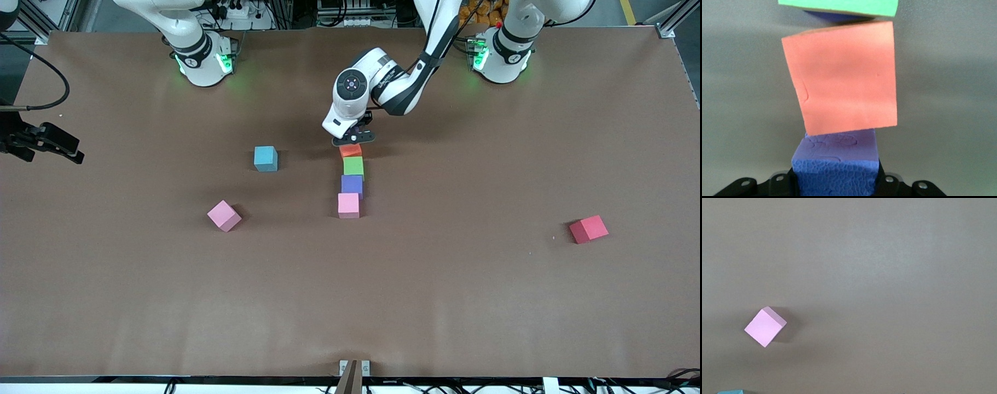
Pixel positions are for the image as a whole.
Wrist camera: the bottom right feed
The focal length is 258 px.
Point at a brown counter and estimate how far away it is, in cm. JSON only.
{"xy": [887, 245], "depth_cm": 59.0}
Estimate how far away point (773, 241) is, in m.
0.590
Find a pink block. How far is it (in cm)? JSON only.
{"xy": [765, 327], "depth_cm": 54.9}
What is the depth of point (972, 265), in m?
0.593
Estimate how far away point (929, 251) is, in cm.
59.0
